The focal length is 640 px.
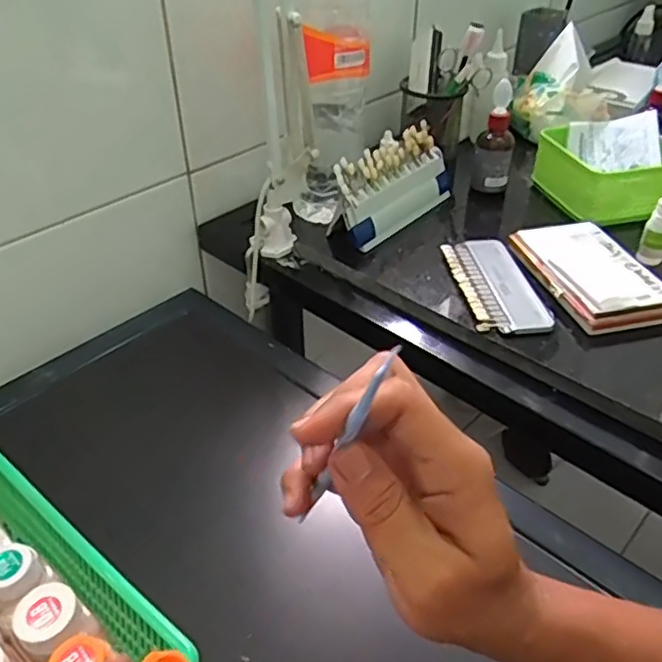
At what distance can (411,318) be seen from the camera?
1.973ft

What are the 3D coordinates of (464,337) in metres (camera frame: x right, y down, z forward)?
(0.119, 0.006, 0.567)

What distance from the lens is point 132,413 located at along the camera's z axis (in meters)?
0.602

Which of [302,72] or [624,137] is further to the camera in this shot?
[624,137]

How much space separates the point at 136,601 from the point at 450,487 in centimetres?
21.7

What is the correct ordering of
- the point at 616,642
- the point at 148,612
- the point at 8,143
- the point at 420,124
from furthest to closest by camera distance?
the point at 8,143 > the point at 420,124 > the point at 148,612 > the point at 616,642

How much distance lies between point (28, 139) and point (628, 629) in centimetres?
89.6

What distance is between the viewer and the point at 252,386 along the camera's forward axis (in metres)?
0.607

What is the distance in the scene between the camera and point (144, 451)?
59.7 cm

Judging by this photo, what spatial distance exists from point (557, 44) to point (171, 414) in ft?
2.361

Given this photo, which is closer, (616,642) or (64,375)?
(616,642)

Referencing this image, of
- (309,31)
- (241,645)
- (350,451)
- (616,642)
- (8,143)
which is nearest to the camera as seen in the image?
(350,451)

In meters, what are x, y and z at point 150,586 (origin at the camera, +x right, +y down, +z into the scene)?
(-0.161, 0.228, 0.570)

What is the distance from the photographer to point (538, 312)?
563 mm

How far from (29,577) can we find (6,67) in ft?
2.568

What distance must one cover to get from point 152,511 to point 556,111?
0.713 metres

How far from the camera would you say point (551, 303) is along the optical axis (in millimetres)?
592

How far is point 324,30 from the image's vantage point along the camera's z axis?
0.626 m

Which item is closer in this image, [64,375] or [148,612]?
[148,612]

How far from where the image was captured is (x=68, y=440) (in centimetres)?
58.7

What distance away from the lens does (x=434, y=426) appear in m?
0.272

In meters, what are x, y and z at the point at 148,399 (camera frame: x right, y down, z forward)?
(-0.173, 0.065, 0.605)

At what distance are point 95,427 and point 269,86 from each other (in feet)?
1.180
